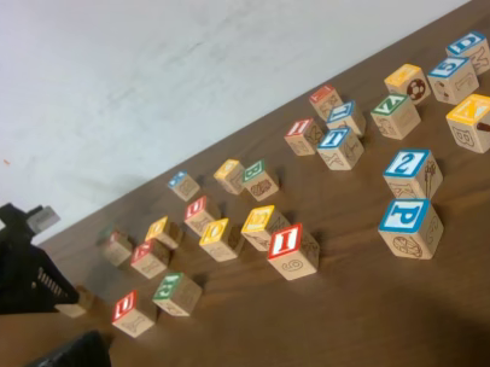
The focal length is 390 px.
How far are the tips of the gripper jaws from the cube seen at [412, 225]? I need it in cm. 18.1
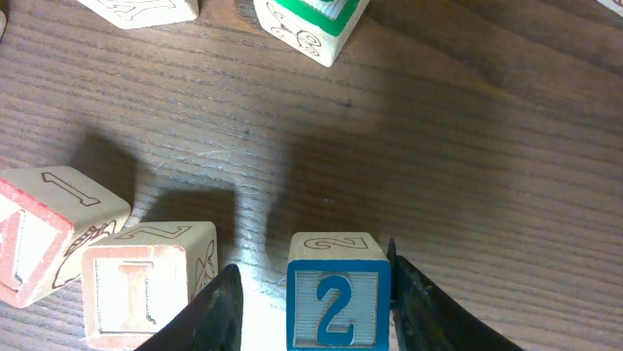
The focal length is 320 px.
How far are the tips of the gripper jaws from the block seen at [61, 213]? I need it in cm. 7.4
